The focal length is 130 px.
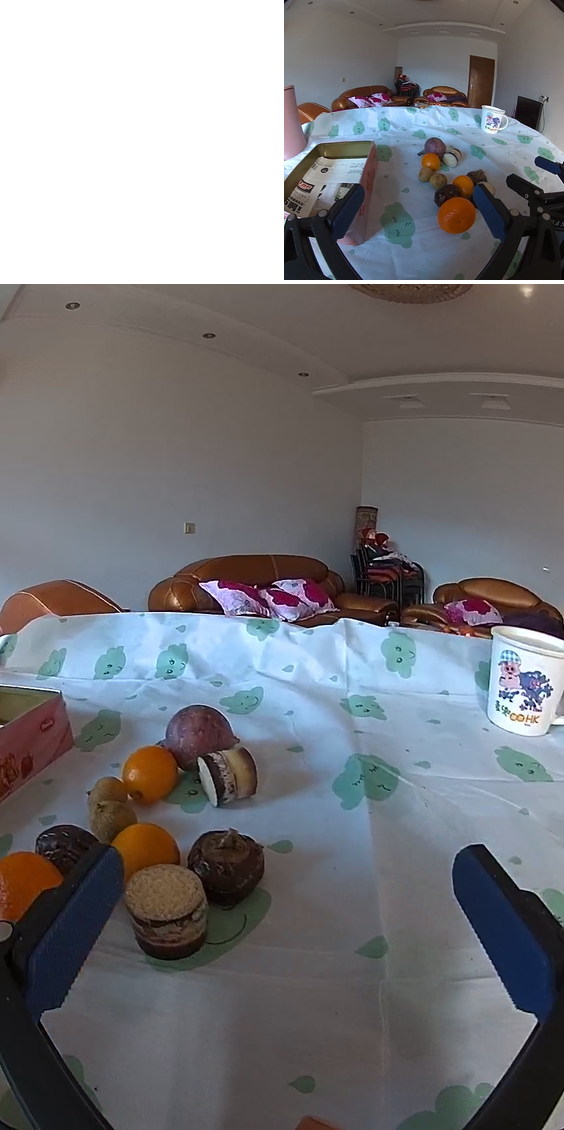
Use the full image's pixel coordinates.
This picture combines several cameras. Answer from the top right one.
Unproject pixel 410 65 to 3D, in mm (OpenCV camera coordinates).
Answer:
(-457, -2688, 4203)

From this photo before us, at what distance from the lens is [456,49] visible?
3.58m

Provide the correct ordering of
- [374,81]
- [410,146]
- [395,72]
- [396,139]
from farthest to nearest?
1. [395,72]
2. [374,81]
3. [396,139]
4. [410,146]

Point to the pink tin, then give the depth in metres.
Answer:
[367,184], 0.171 metres

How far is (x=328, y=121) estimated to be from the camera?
389 millimetres

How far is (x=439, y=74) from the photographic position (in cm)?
406.3

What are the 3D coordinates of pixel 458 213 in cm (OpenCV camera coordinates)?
(3.8, 7.8, 12.2)

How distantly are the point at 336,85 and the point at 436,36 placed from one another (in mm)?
3618

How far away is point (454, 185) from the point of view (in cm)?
17.0

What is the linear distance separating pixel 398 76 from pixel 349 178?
4.55 meters

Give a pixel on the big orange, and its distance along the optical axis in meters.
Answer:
(456,215), 0.121 meters

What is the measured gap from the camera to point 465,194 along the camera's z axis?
0.17 metres

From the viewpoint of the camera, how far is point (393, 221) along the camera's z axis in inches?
5.69

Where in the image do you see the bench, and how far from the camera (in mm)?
(400, 133), 415 mm

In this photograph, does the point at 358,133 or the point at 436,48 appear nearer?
the point at 358,133

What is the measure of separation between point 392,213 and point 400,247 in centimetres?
5.3

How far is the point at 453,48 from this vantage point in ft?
11.77

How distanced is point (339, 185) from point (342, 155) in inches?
3.80

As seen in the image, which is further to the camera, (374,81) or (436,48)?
(436,48)

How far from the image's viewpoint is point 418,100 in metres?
3.58
